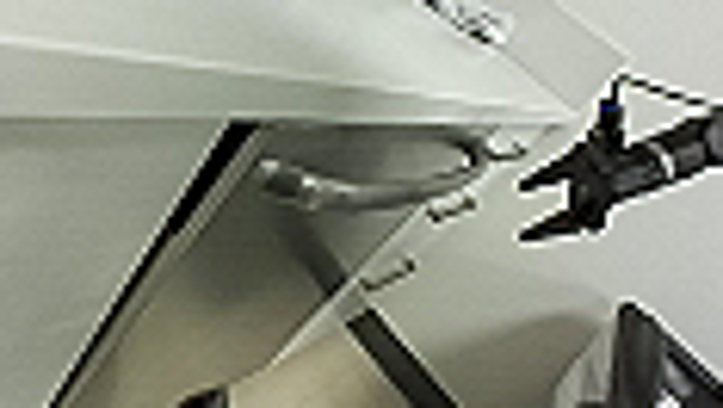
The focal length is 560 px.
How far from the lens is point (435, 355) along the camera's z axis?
62.24 inches

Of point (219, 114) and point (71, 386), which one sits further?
point (71, 386)

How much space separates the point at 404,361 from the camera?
161.9 cm

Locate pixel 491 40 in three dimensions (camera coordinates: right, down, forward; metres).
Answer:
(0.299, -0.383, 1.320)

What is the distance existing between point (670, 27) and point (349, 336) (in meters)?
1.121

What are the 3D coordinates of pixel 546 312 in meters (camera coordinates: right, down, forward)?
(0.451, 0.264, 1.446)

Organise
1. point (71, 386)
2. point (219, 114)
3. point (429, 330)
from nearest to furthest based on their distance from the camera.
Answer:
point (219, 114) → point (71, 386) → point (429, 330)

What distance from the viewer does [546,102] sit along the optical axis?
1139 mm

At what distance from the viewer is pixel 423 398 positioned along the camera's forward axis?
5.271ft

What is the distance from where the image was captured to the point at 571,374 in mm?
1183

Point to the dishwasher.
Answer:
(250, 293)

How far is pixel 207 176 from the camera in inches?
17.57

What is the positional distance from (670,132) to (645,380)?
0.444m

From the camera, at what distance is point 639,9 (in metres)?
1.272

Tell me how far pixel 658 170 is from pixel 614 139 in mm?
61

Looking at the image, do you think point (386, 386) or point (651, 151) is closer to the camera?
point (651, 151)

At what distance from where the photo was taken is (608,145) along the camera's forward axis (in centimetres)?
73.3

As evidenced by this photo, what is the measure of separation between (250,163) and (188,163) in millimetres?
50
